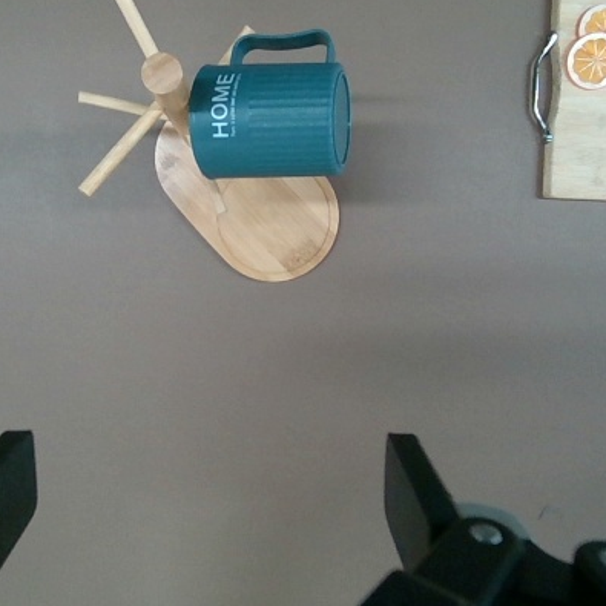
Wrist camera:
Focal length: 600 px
The distance separating the cup from the fingertips is 10.4 in.
